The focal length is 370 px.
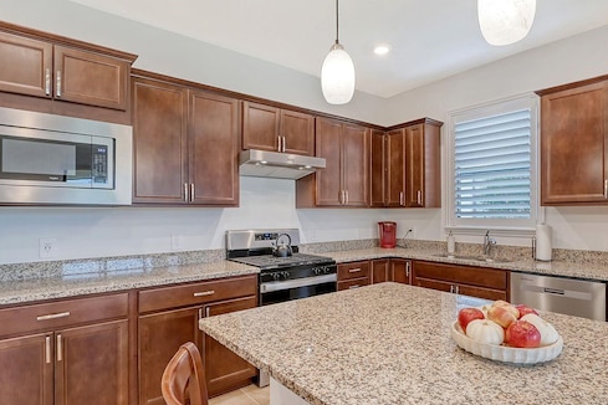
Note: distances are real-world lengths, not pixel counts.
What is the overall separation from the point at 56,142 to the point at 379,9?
236 cm

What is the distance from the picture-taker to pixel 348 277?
357cm

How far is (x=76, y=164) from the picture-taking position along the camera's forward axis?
2.37 metres

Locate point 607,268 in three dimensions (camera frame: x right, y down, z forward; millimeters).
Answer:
(2313, 507, 2672)

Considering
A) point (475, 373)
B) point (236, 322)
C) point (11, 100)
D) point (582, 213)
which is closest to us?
point (475, 373)

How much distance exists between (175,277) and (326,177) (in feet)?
6.01

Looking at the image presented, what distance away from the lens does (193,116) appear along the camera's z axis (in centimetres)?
300

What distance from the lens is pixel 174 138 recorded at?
2904mm

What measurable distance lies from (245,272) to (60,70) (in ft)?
5.77

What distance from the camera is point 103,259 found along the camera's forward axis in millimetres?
2866

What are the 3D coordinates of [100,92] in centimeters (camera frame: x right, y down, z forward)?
(-129, -70, 245)

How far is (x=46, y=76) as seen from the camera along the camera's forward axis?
2282 mm

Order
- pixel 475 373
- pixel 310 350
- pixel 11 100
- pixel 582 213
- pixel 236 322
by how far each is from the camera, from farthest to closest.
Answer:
pixel 582 213 > pixel 11 100 > pixel 236 322 > pixel 310 350 > pixel 475 373

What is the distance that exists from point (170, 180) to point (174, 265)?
0.74 metres

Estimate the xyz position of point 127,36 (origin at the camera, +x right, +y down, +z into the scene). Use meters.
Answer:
(-1.38, -1.31, 3.03)

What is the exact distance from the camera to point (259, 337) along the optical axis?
4.43ft

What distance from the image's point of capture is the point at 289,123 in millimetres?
3542

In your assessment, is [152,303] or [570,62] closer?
[152,303]

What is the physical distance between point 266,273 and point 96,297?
1.16 metres

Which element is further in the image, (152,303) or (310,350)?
(152,303)

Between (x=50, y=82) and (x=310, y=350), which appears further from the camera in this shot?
(x=50, y=82)

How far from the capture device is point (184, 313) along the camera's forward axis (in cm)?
261

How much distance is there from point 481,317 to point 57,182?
239cm
